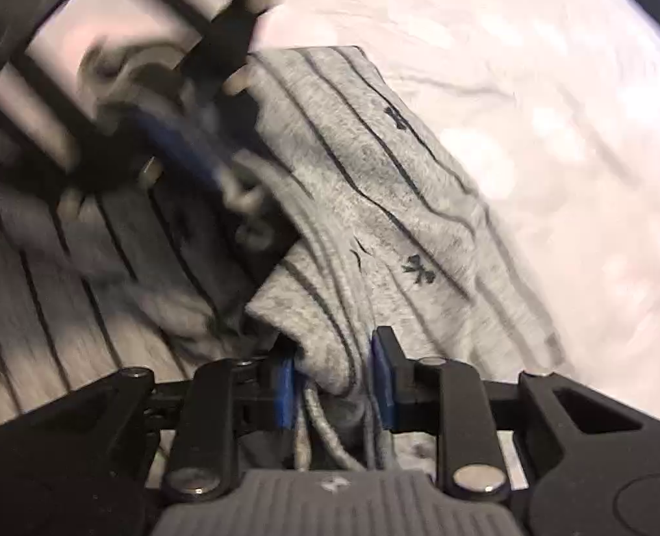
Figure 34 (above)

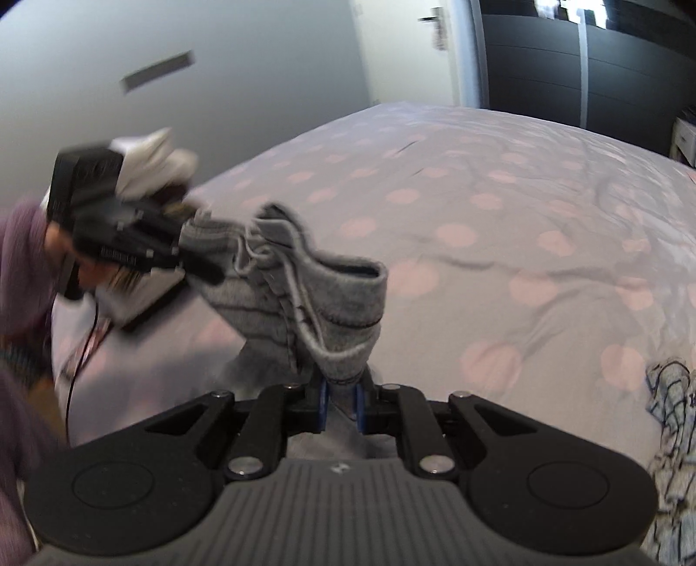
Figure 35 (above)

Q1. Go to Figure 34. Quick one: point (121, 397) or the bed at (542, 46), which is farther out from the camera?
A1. the bed at (542, 46)

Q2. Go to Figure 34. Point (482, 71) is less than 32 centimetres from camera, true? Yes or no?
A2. no

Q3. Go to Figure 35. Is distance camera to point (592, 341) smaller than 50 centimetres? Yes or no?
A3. yes

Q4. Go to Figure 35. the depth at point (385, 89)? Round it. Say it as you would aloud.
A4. two hundred thirty-six centimetres

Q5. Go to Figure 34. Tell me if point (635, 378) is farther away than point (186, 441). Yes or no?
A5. yes

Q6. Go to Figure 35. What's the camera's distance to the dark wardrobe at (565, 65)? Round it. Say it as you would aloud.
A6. one hundred thirty-two centimetres

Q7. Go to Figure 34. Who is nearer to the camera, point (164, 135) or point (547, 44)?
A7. point (164, 135)

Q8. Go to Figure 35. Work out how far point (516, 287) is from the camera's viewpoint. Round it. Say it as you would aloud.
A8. forty-three centimetres

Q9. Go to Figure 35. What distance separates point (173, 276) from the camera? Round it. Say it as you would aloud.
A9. forty-nine centimetres

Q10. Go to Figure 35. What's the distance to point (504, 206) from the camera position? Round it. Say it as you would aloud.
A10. fifty-nine centimetres

